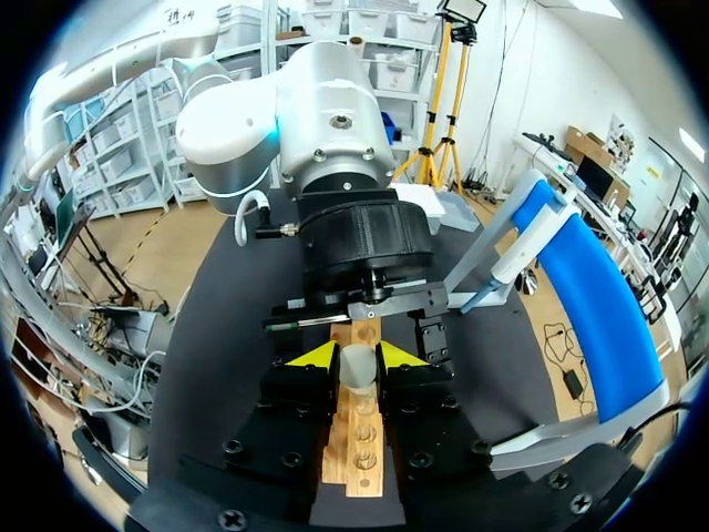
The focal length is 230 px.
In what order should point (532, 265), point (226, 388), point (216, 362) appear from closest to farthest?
point (226, 388), point (216, 362), point (532, 265)

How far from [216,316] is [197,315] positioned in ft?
0.144

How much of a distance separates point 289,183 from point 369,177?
61mm

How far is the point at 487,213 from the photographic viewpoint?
2.049m

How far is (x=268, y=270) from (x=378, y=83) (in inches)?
60.41

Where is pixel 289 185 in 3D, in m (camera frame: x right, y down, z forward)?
(-0.054, -0.056, 0.169)

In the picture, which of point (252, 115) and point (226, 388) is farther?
point (226, 388)

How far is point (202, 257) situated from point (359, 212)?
180.1cm

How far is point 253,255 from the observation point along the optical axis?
0.461 m

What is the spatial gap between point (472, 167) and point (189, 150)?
2710 mm

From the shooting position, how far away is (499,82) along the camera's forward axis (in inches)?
57.98

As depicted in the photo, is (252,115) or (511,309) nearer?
(252,115)

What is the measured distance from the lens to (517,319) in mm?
370

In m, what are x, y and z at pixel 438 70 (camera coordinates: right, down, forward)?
(0.529, -1.258, 1.120)

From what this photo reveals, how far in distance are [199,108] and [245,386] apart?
0.351 meters

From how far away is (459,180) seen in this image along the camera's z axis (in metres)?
1.949

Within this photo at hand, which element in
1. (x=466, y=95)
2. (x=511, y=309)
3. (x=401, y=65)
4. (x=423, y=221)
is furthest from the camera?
(x=466, y=95)

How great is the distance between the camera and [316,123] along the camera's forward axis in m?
0.149

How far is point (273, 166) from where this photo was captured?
1.708m

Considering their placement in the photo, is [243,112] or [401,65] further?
[401,65]

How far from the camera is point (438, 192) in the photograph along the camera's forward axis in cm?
60.4

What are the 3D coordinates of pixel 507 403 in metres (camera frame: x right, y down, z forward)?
(0.236, 0.230, 0.260)

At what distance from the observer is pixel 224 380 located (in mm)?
277
